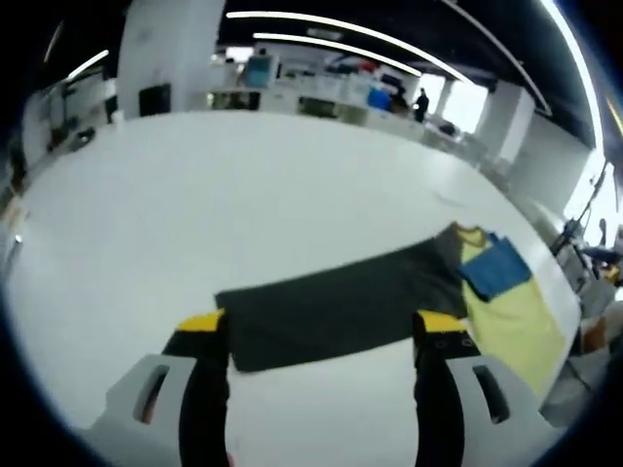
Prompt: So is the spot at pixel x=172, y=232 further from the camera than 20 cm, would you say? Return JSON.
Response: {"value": true}

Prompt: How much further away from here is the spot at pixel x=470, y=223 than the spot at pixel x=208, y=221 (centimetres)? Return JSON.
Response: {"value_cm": 17.0}

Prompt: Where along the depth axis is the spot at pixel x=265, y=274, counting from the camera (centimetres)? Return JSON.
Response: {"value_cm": 22.7}

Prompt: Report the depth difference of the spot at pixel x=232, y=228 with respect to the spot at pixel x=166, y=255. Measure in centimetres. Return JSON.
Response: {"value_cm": 6.0}

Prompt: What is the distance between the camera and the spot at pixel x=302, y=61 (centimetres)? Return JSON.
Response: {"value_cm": 501.2}

